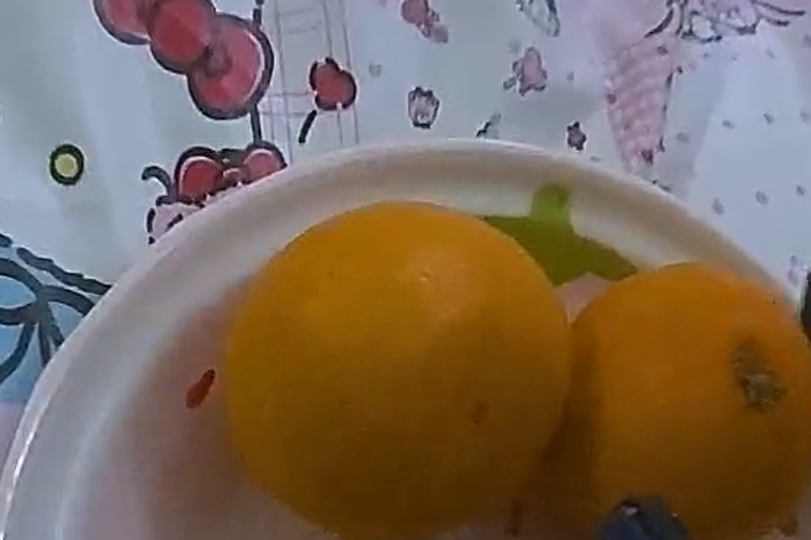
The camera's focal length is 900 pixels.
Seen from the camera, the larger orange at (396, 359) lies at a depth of 14.1cm.
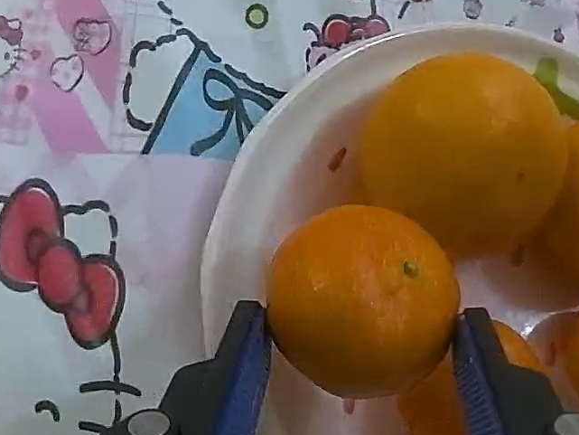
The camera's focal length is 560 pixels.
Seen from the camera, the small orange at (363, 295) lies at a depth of 10.7cm.
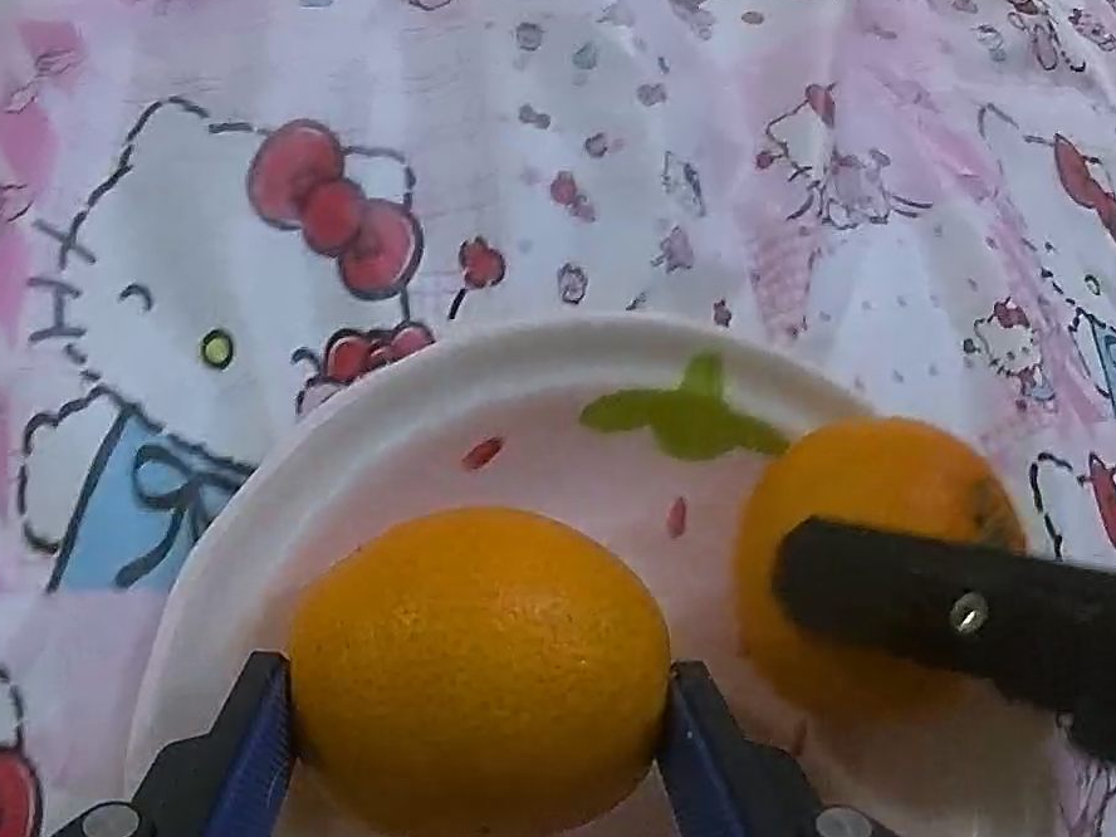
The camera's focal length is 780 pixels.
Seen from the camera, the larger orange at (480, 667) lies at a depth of 9.9cm.
